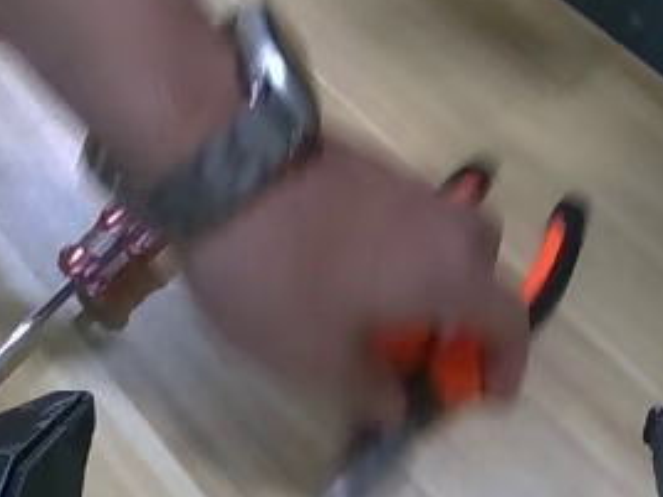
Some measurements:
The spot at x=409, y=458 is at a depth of 31.5 cm.
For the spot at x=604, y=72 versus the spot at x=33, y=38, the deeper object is the spot at x=604, y=72.
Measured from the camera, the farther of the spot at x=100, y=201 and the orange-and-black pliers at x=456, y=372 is the spot at x=100, y=201.
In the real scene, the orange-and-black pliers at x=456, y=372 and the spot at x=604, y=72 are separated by 16.0 cm, point to point.
